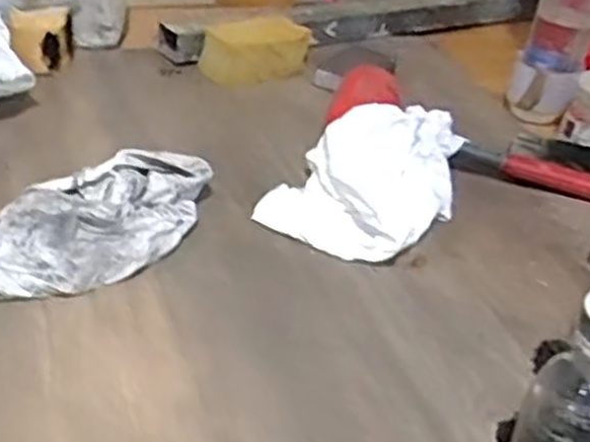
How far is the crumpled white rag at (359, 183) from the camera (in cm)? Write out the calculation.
Endpoints: (253, 208), (452, 207)
Actual span: about 20.3 cm
Apparent span = sqrt((452 - 253)^2 + (208 - 207)^2) = 199 px
Focal length: about 800 px
Depth = focal length * actual span / apparent span = 800 * 20.3 / 199 = 81.6 cm
